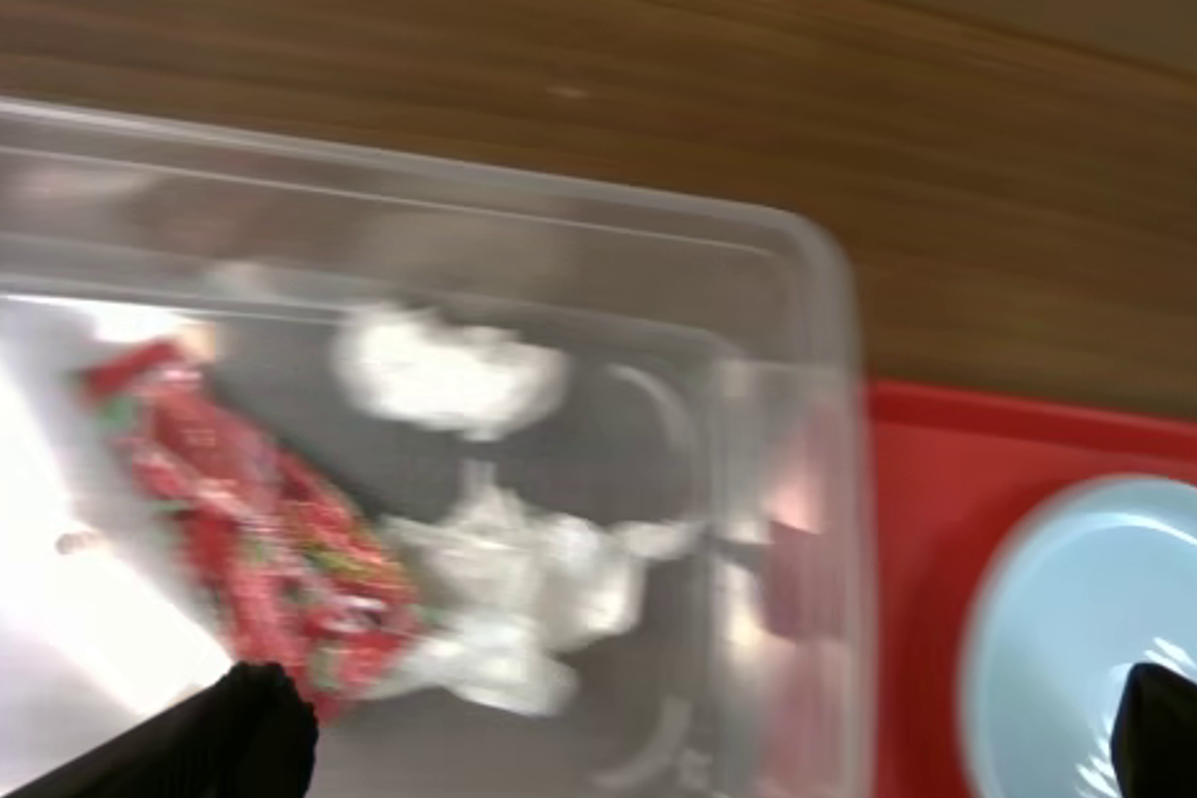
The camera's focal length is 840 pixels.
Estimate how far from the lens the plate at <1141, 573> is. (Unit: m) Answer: Around 0.35 m.
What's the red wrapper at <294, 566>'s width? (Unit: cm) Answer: Around 5 cm.
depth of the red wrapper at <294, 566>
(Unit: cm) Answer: Around 25 cm.
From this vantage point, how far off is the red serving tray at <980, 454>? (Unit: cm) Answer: Around 35 cm.
